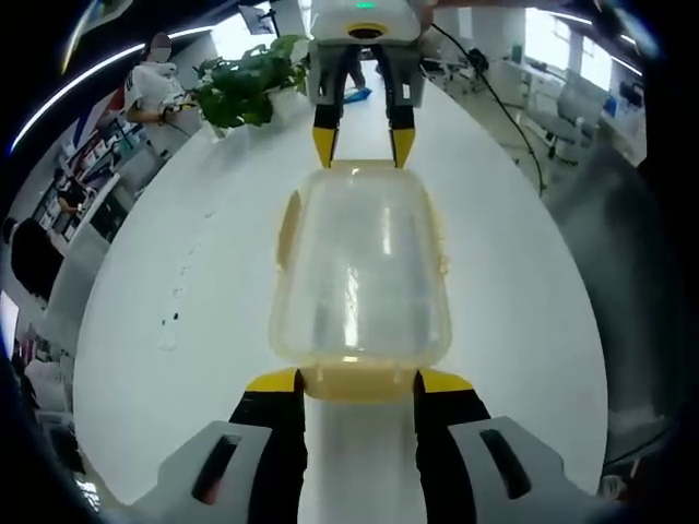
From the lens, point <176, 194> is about 0.479 m away.
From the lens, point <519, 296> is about 0.215 m away.
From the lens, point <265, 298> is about 0.261 m away.
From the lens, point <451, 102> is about 0.546 m away.
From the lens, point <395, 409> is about 0.175 m away.
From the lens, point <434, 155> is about 0.375 m away.
